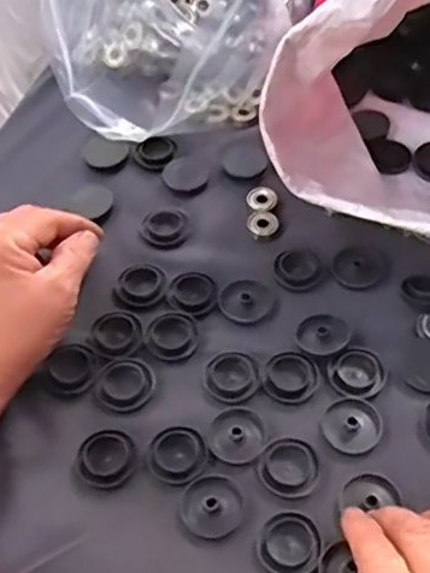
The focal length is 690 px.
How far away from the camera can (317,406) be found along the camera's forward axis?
400mm

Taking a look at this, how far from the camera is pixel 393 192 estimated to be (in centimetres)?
48.7

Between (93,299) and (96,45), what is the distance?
24.3 cm

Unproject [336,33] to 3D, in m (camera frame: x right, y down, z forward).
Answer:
(0.070, -0.146, 0.399)

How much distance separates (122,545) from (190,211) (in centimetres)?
23.5

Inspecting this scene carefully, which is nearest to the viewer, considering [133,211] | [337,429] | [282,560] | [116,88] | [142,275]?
[282,560]

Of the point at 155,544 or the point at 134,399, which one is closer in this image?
the point at 155,544

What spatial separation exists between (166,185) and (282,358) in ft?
0.541

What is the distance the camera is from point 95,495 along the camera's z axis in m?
0.375

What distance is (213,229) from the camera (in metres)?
0.482

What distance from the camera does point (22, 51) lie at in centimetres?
84.0

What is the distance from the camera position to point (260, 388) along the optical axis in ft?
1.334

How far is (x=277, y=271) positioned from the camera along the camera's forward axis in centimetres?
45.7

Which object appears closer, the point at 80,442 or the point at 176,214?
the point at 80,442

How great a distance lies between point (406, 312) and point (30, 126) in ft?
1.063

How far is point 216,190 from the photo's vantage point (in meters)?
0.503

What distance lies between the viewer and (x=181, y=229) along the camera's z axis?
0.481 metres

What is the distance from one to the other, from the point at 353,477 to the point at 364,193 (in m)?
0.196

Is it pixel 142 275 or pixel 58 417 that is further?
pixel 142 275

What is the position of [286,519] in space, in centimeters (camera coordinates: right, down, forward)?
(3.7, 12.3, 36.1)

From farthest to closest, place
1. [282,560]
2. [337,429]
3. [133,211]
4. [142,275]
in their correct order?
[133,211] > [142,275] > [337,429] > [282,560]

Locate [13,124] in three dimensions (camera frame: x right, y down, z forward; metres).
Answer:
(-0.158, -0.128, 0.558)

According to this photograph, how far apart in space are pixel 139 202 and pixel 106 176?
1.49 inches
